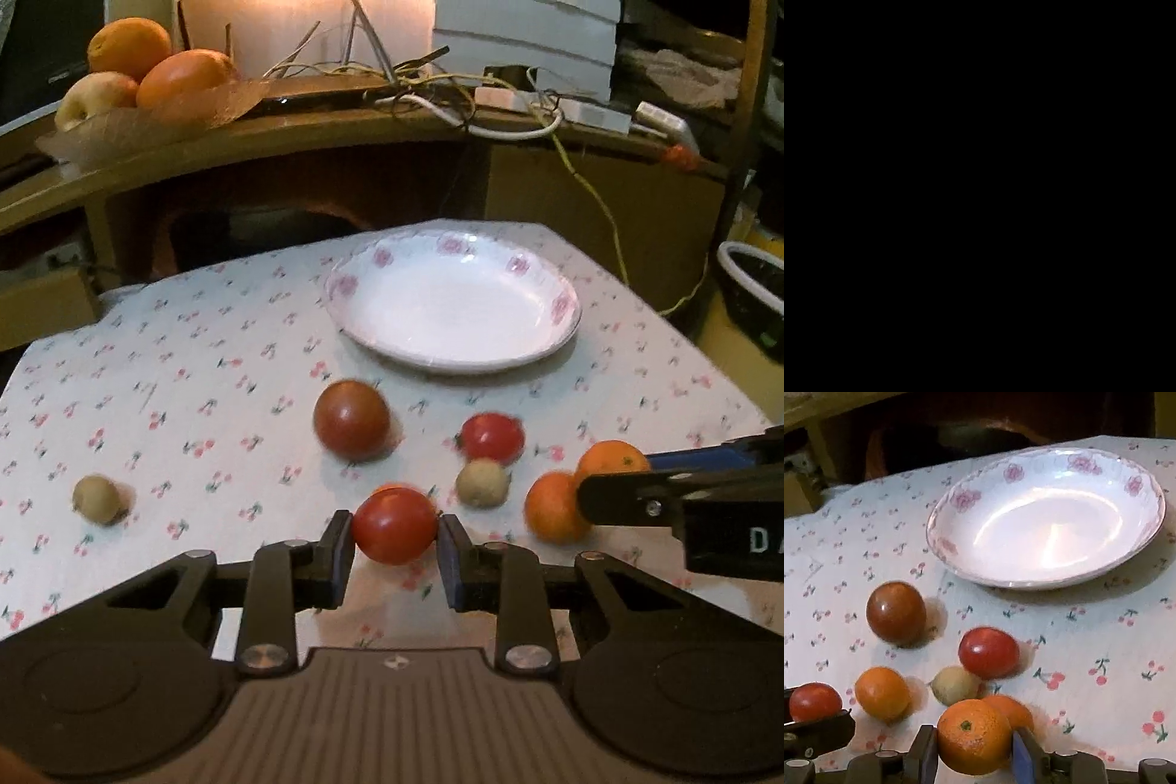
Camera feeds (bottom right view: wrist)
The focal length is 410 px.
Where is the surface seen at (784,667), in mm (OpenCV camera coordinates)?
(-152, 58, 288)

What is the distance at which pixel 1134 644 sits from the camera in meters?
0.225

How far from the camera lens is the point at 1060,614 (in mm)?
255

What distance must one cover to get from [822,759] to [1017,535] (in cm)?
21.7

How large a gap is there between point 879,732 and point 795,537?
307mm

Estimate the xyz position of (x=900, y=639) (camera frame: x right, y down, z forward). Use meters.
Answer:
(-0.052, 0.033, 0.262)

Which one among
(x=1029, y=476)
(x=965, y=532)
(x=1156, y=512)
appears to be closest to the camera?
(x=1156, y=512)

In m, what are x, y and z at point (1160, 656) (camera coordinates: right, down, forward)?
(0.102, 0.037, 0.213)

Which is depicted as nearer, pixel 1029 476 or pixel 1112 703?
pixel 1112 703

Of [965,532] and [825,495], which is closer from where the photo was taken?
[965,532]

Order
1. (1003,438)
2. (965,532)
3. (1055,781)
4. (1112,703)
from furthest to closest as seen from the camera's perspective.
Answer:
(1003,438), (965,532), (1112,703), (1055,781)

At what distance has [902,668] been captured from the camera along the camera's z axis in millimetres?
259

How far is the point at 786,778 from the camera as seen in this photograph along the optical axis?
73 millimetres

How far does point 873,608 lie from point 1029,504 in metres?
0.165

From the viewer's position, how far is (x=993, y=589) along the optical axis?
28.9 cm

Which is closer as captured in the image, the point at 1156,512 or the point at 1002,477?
the point at 1156,512

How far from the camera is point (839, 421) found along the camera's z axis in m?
0.481

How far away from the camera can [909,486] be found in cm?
45.2

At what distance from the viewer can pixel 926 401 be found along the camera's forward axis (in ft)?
1.669

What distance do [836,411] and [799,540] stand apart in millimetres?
161

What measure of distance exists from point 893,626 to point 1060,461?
21.4 centimetres

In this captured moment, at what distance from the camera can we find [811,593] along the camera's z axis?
0.349 meters

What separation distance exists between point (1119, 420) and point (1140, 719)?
1.431 ft
